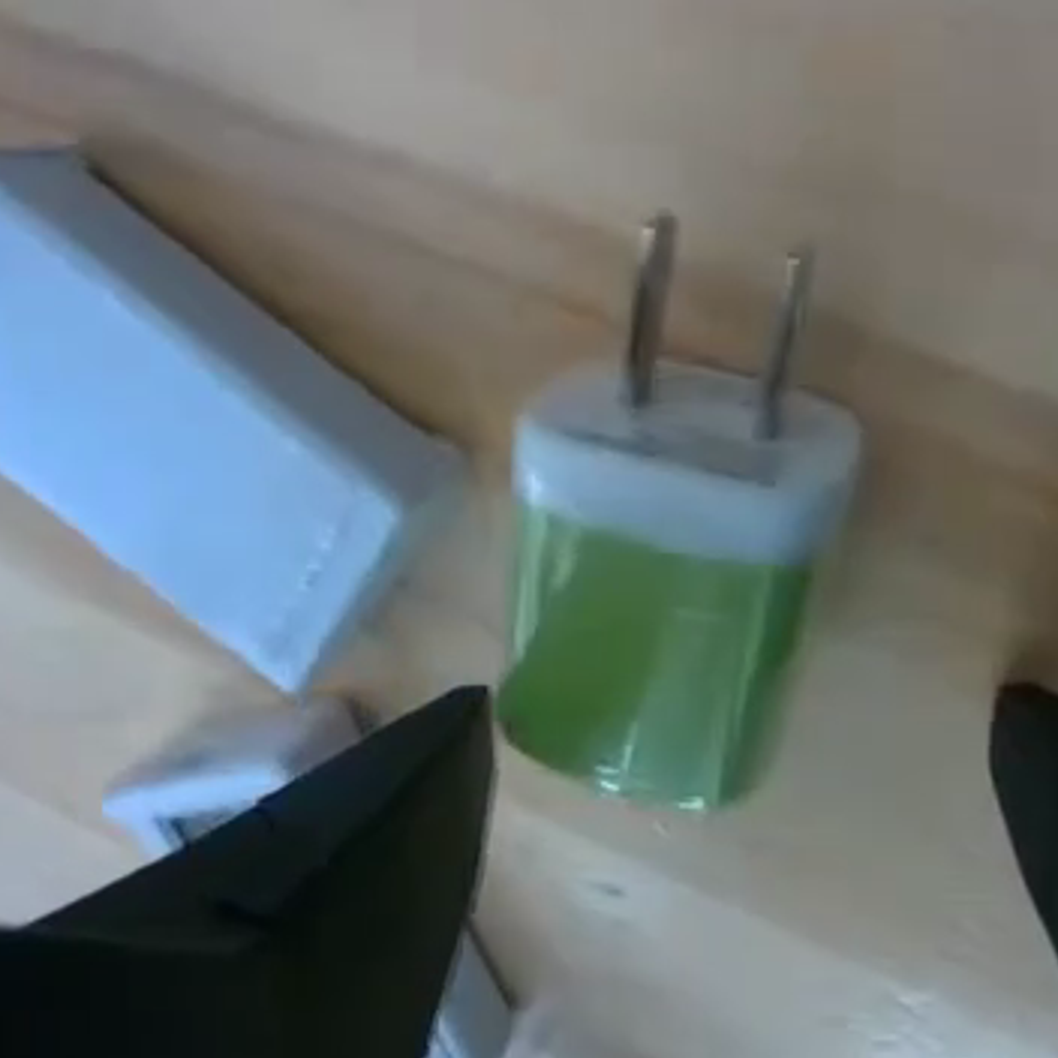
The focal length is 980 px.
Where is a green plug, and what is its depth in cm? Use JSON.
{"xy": [680, 596], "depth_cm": 8.4}
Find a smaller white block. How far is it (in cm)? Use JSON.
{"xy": [235, 773], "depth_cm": 12.5}
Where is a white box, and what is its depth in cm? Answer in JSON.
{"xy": [160, 407], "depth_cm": 10.1}
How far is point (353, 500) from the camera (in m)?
0.099
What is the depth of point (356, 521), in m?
0.100
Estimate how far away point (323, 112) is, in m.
0.100
